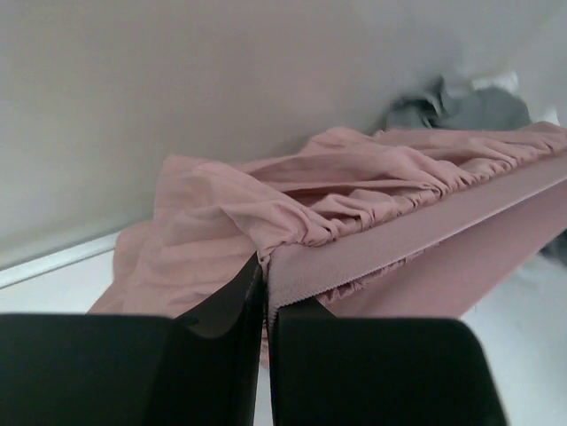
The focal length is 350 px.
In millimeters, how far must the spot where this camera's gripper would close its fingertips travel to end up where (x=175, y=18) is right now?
207

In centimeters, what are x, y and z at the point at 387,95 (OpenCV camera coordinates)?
(16.2, -18.8, 54.0)

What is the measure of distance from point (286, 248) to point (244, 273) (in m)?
0.047

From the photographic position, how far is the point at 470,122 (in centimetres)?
57.8

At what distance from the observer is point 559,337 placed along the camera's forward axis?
1.828ft

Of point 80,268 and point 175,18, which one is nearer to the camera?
point 175,18

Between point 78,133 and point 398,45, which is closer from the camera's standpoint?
point 78,133

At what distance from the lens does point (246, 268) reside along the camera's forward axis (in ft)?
0.391

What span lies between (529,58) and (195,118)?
2.041 ft

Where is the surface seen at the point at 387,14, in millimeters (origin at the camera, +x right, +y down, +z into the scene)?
(112, -217, 371)

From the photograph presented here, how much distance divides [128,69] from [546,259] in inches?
22.55

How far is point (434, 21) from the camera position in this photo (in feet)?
1.406

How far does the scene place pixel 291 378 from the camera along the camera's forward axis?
0.030 meters

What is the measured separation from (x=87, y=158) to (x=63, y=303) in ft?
0.612

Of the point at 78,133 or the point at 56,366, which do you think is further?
the point at 78,133

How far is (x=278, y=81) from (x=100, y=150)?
0.195 m

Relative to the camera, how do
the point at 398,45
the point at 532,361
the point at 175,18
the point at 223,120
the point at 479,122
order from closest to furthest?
the point at 175,18 < the point at 223,120 < the point at 398,45 < the point at 532,361 < the point at 479,122

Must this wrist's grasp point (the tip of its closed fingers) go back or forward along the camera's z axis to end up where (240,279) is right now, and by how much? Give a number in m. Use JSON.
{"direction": "back", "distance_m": 0.042}

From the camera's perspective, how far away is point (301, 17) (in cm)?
31.5

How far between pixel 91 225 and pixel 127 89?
22.0cm

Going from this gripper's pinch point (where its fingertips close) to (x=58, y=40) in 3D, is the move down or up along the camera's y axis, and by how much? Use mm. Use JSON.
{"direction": "up", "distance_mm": 132}

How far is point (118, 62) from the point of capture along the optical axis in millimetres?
262

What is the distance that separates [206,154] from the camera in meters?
0.432

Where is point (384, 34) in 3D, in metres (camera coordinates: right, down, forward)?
(0.116, -0.210, 0.398)

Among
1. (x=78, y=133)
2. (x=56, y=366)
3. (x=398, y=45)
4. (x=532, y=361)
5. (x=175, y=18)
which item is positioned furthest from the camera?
(x=532, y=361)

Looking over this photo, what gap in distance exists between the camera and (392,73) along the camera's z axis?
1.593 feet

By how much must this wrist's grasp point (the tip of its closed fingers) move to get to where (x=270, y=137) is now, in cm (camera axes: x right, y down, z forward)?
(-1.1, -12.3, 32.1)
